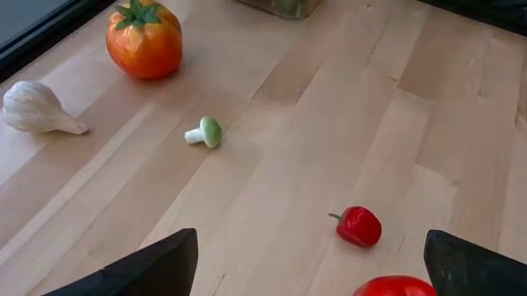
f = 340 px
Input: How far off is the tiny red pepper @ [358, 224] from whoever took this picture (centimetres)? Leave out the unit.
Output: 27.6
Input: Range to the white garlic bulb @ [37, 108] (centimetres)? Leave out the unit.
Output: 29.6
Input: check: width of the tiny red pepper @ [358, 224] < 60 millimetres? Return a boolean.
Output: true
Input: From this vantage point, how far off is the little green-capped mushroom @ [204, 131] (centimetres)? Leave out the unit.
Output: 31.3
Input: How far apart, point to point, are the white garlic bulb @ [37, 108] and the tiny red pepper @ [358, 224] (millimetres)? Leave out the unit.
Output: 300
